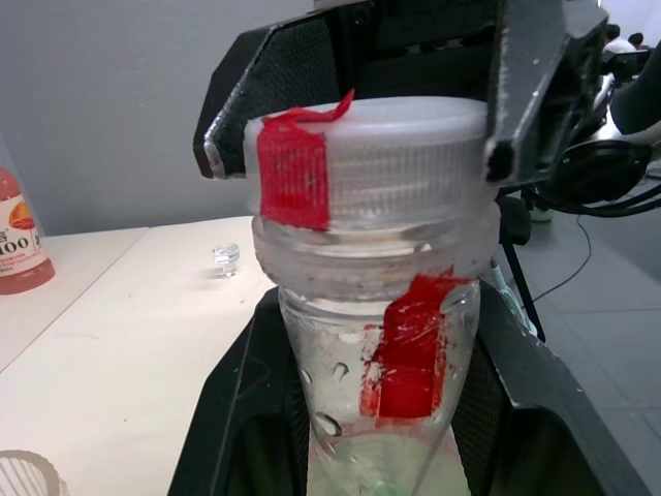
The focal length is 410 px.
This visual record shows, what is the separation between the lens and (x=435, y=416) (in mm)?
65

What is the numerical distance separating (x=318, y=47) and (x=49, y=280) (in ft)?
1.767

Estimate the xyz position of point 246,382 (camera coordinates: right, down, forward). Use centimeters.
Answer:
(-1.2, 2.0, 6.1)

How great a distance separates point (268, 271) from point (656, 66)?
290mm

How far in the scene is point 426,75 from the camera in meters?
0.103

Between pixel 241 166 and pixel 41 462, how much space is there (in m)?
0.143

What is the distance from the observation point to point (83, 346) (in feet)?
1.191

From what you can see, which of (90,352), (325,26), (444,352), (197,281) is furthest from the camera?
(197,281)

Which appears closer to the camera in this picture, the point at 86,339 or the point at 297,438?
the point at 297,438

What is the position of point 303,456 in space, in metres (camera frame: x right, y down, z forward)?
(-0.004, 0.034, 0.065)

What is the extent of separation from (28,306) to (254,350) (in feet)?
1.626

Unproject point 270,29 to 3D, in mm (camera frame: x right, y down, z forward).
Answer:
(-11, -41, 76)

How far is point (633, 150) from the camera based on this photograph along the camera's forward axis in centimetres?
25.7

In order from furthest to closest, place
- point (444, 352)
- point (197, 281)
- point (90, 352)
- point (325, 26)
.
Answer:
1. point (197, 281)
2. point (90, 352)
3. point (325, 26)
4. point (444, 352)

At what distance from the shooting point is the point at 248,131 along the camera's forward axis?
6.0 cm

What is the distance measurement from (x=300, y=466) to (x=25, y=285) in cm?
54.1

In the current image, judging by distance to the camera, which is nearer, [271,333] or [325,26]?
[271,333]

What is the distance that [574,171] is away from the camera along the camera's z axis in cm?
27.9

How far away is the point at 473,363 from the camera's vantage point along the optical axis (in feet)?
0.219

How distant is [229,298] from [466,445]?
365 mm

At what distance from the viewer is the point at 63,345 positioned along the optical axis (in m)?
0.368

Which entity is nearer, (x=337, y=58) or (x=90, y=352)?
(x=337, y=58)

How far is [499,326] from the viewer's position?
0.066 metres
